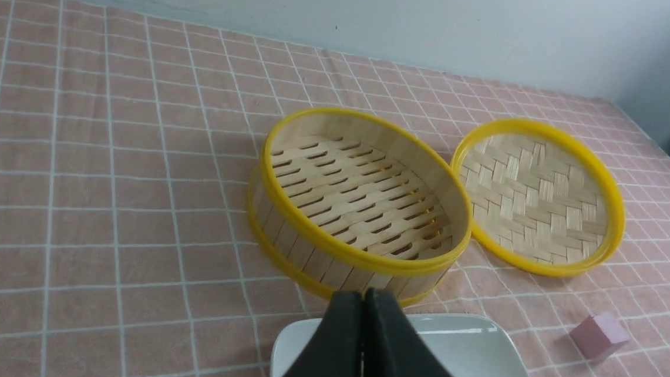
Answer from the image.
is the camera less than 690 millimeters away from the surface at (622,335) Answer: Yes.
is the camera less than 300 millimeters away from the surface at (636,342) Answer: No.
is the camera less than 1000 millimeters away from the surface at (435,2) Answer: Yes.
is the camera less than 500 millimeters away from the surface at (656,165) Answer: No.
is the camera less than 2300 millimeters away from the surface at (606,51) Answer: Yes.
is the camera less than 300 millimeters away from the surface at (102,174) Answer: No.
